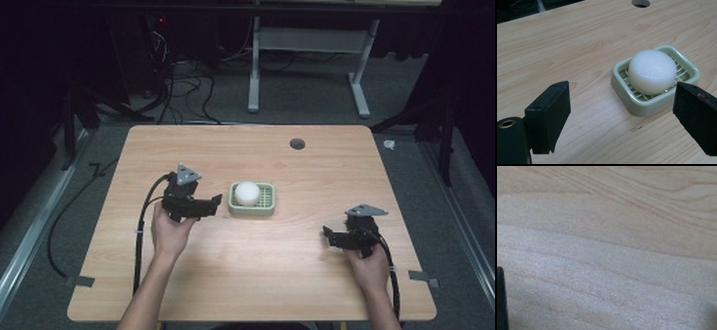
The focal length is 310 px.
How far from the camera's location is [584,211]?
5.02 inches

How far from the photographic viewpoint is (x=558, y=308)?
10.5 centimetres

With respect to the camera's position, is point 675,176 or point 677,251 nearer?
point 677,251

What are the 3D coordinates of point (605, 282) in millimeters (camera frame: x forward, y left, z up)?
(111, 1, -13)

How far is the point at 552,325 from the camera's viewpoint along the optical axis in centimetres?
10.1

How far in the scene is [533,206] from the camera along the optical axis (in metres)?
0.128

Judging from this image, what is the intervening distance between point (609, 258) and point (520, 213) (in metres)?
0.042

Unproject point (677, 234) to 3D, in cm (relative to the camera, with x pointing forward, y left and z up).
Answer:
(12.3, -2.8, 0.5)

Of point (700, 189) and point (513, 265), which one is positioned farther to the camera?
point (700, 189)

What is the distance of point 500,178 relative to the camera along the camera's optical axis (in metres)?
0.136

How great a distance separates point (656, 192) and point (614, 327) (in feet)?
0.207

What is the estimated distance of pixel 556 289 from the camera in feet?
0.356

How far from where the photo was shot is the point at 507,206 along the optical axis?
128 millimetres

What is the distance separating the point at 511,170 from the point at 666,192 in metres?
0.068

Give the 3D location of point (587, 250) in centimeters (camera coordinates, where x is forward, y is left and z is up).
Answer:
(11.8, 0.8, -0.1)

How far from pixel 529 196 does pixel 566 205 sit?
0.016 metres

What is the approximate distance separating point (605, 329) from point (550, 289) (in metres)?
0.024

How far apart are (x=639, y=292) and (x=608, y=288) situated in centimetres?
1.1

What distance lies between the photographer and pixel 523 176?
0.449ft

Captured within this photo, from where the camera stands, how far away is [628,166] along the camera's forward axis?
0.142 m
